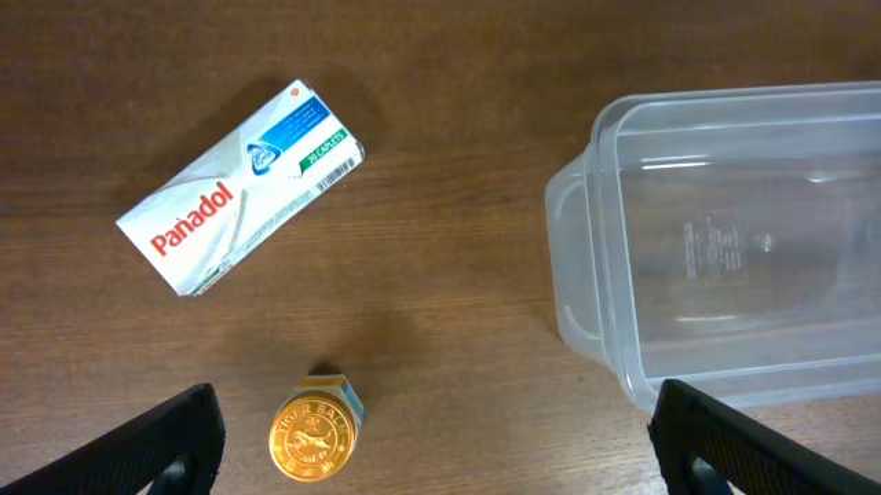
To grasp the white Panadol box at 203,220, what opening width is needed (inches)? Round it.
2 in
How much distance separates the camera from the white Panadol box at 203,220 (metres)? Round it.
Around 0.23 m.
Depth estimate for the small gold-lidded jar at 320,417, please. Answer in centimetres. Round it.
Approximately 20 cm.
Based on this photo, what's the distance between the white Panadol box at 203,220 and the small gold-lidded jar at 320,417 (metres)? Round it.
~0.11 m
